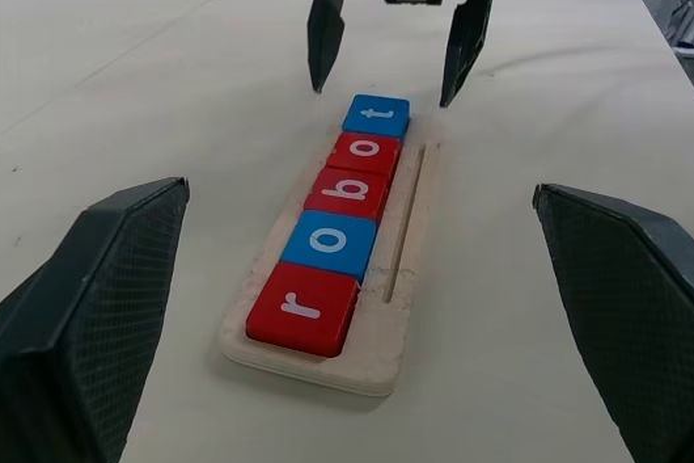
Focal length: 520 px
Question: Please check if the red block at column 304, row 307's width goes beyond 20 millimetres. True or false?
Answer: True.

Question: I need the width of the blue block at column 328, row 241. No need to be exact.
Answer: 30 millimetres.

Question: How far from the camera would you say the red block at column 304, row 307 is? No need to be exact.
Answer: 164 millimetres.

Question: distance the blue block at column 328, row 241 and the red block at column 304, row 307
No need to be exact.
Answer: 31 millimetres.

